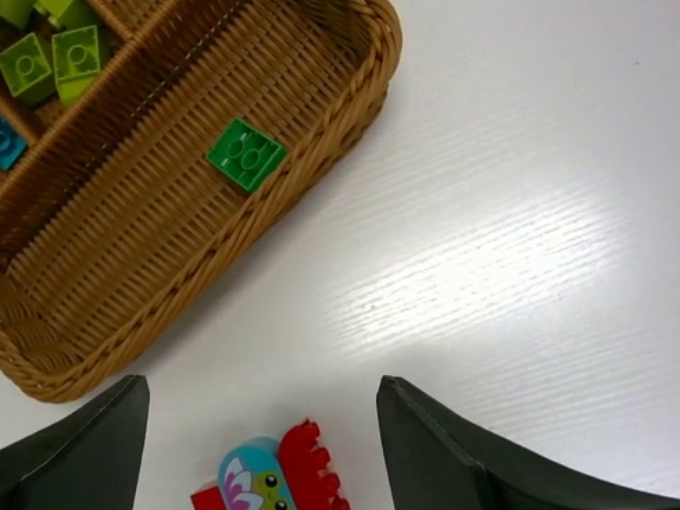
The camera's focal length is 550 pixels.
Is the tray at x=68, y=255 positioned to the left or right of the gripper in this frame? -> It's left for the tray at x=68, y=255.
Is the yellow-green lego at x=81, y=49 positioned to the left or right of the gripper in this frame? -> It's left for the yellow-green lego at x=81, y=49.
By how much should the gripper move forward to bring its tips level with the tray at x=68, y=255? Measure in metres. Round it. -> Around 0.19 metres forward.
Depth of the yellow-green lego at x=81, y=49 from the viewer? Measure in metres. Round it. -> About 0.35 metres from the camera.
